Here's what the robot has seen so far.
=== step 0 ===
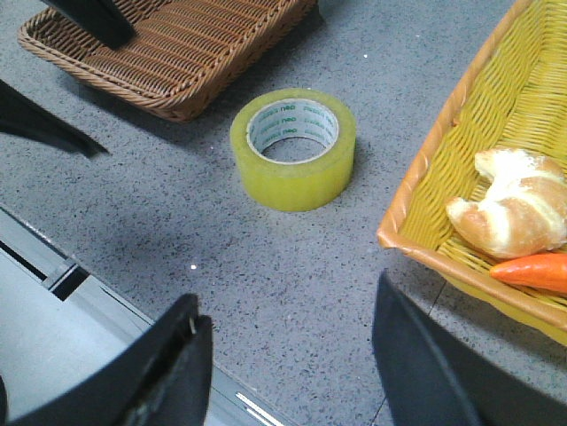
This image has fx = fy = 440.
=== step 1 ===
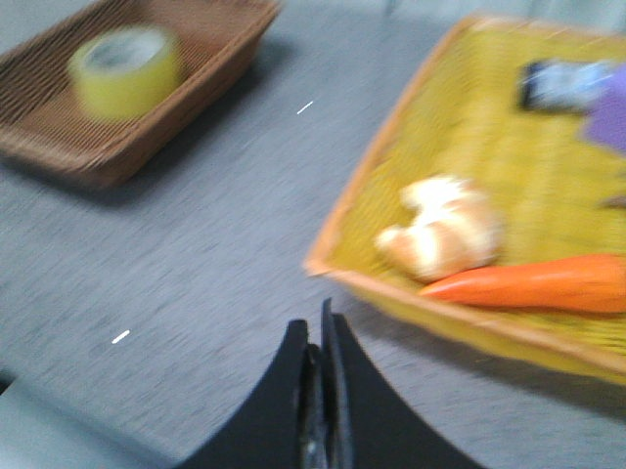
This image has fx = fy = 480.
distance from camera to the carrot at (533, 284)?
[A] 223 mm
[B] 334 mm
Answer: B
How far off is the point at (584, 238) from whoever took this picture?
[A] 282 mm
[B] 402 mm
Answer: B
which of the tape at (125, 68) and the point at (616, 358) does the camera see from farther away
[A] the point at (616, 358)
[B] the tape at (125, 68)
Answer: B
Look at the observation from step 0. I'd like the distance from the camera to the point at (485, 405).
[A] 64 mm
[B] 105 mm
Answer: A
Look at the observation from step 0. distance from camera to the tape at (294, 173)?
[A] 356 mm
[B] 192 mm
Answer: A
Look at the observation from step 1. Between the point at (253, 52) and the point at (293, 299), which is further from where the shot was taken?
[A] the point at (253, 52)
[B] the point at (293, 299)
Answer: A
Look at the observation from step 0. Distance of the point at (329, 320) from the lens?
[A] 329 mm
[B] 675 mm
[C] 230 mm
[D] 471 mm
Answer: A
